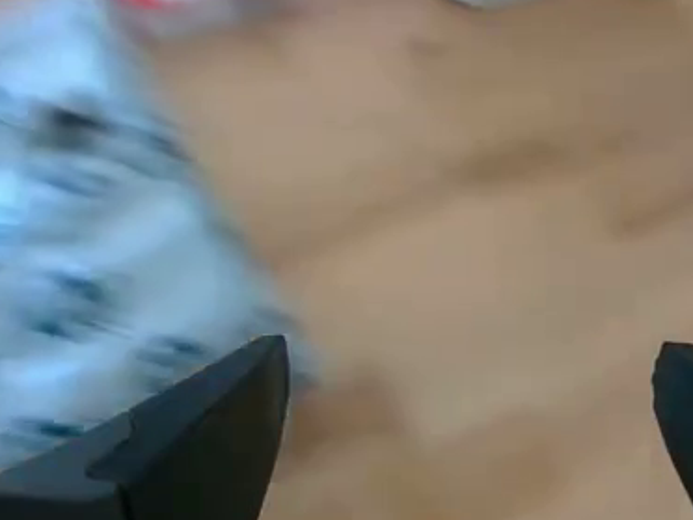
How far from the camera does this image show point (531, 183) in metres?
0.290

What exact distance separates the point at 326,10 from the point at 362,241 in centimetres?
12.0

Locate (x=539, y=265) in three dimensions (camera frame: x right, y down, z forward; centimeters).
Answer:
(9.3, 0.3, 28.0)

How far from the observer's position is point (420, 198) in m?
0.283

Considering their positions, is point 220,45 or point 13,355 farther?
point 220,45

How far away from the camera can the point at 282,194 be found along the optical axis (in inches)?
10.95

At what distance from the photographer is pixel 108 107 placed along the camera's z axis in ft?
0.756

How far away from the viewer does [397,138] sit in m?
0.290

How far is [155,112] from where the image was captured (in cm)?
23.9

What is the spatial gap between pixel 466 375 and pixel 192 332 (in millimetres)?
121

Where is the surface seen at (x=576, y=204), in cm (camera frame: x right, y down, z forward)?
(11.5, -2.8, 29.0)

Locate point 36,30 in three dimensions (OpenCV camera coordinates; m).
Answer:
(-0.115, -0.086, 0.238)

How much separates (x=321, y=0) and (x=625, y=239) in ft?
0.634

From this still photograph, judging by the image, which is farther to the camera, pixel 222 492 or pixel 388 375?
pixel 388 375

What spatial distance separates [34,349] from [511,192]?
0.208 meters

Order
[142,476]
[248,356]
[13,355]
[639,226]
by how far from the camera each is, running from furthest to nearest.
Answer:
[639,226] → [13,355] → [248,356] → [142,476]

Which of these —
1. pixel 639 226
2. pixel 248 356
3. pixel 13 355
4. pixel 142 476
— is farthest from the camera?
pixel 639 226

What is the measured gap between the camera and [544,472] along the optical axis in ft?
0.847

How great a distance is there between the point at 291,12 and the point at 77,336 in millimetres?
183

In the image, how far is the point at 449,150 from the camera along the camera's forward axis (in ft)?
0.953

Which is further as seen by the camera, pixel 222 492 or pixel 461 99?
pixel 461 99

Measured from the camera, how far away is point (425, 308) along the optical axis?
271 mm

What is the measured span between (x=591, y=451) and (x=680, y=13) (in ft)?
0.820
